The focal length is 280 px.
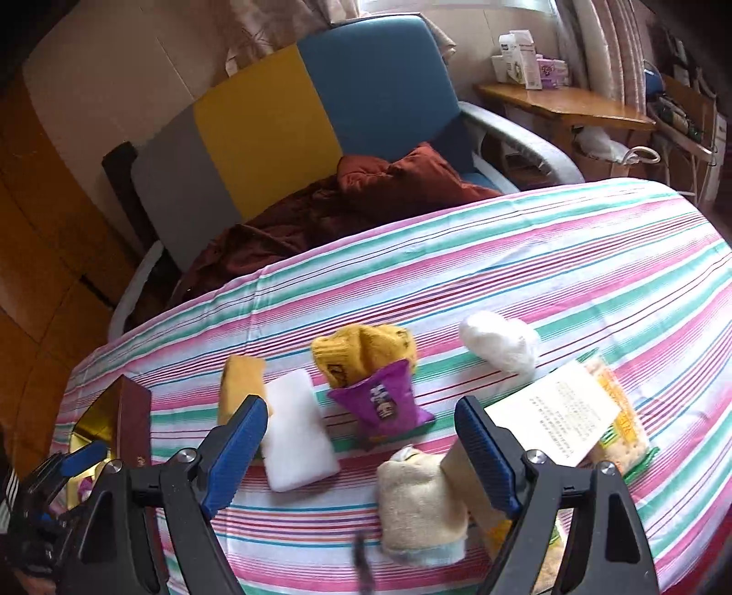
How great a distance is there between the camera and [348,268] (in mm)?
322

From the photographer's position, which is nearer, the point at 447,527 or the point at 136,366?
the point at 447,527

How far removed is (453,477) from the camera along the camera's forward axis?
0.129m

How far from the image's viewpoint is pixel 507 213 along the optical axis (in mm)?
294

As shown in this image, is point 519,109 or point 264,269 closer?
point 264,269

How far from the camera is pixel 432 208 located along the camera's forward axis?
1.142 ft

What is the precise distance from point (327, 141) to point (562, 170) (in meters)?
0.603

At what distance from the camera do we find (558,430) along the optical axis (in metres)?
0.100

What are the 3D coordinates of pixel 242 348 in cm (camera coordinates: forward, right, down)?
(30.2, -13.5, 3.4)

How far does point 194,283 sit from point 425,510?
2.175 feet

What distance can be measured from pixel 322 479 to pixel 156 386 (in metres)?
0.297

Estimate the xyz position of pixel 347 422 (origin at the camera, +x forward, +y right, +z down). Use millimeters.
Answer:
(216, -10, 83)

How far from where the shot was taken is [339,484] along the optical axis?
18.6cm

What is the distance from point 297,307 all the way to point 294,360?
68 mm

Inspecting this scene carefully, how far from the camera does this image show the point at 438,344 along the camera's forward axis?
0.754ft

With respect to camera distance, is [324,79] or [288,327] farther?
[324,79]

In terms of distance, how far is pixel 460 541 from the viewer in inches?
4.31

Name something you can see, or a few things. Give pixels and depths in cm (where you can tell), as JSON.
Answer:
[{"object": "purple packet", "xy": [384, 402], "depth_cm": 17.5}, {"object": "white sponge", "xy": [298, 434], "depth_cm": 20.4}, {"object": "armchair", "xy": [374, 92], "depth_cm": 58.0}, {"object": "cracker packet", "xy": [617, 411]}, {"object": "yellow sock", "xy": [366, 350], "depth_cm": 19.1}, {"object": "cream rolled towel", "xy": [421, 508], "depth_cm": 12.6}]
